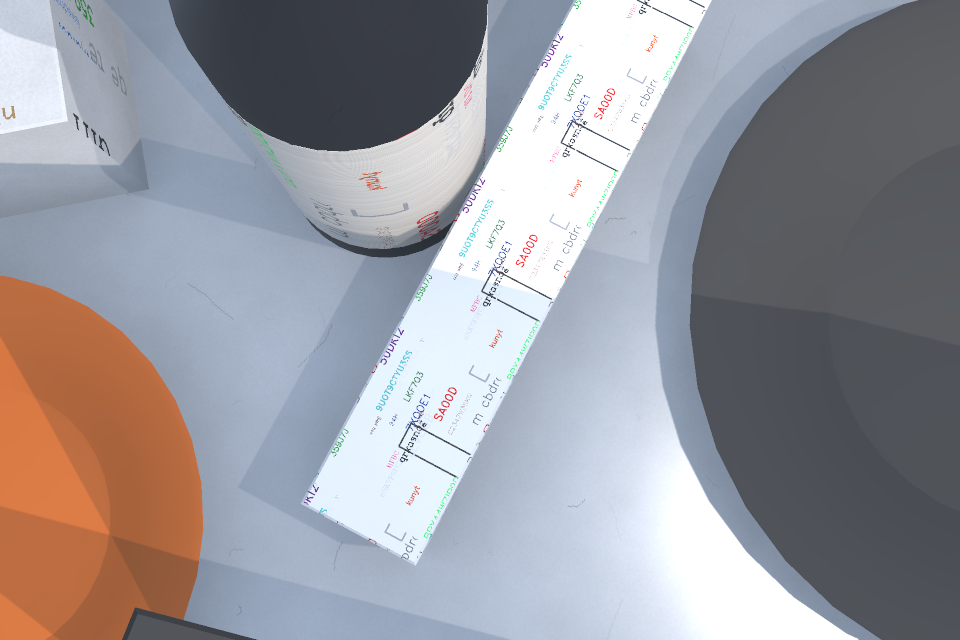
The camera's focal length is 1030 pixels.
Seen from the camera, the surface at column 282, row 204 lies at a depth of 35.9 centimeters.
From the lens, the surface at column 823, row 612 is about 34.0 centimeters away.
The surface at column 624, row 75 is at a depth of 31.5 centimeters.
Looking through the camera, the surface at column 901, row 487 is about 34.0 centimeters away.
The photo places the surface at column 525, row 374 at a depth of 35.1 centimeters.
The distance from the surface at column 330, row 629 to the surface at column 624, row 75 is 20.2 centimeters.
